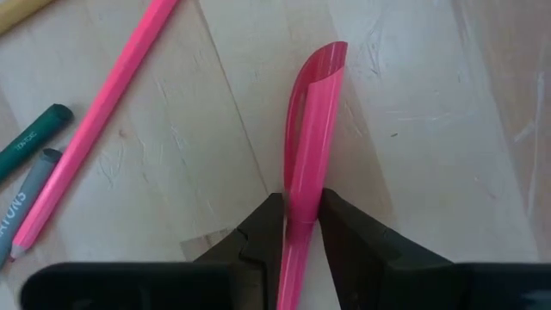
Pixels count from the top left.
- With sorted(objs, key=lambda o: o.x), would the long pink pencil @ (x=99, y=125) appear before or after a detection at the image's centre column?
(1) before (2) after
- (1)
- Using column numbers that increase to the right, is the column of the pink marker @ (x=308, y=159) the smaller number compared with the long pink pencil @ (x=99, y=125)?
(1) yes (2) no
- (2)
